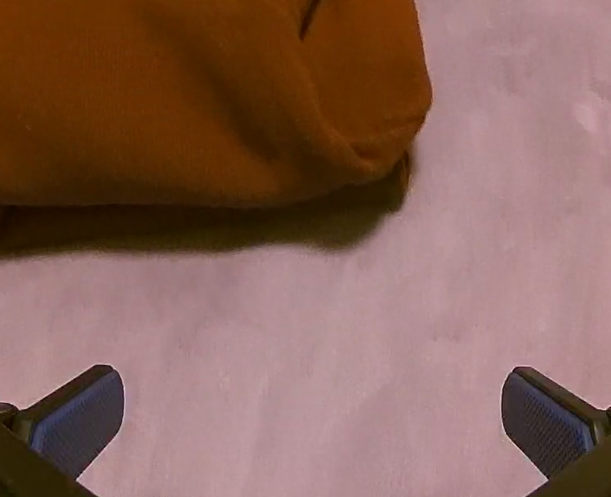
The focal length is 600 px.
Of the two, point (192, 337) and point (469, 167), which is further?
point (469, 167)

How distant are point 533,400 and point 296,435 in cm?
14.0

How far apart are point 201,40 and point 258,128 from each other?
0.053 meters

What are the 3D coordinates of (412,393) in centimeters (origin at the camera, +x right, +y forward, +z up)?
(4.4, 24.6, -6.0)

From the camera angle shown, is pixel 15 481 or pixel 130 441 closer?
pixel 15 481

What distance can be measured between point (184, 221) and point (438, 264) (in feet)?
0.385

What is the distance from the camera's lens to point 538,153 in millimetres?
299

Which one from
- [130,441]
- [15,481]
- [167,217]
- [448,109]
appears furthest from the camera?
[448,109]

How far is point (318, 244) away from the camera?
27.4 centimetres

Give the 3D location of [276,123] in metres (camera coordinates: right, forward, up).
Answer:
(-0.012, 0.242, 0.050)

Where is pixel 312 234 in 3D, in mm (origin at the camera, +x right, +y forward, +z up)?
(3, 276, 6)

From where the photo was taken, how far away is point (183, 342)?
25.3 cm

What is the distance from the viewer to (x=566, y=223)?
28.2 centimetres

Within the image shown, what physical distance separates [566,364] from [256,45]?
19.5 centimetres

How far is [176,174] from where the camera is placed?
0.808ft

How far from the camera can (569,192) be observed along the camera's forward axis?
0.290m

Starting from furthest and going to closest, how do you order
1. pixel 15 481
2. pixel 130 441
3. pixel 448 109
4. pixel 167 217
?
pixel 448 109
pixel 167 217
pixel 130 441
pixel 15 481

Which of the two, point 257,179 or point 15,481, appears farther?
point 257,179

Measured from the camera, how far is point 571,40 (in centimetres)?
33.8

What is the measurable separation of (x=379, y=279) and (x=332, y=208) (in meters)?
0.040

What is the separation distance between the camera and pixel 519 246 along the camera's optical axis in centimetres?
27.6

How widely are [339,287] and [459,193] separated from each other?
77 millimetres

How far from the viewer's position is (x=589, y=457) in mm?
75
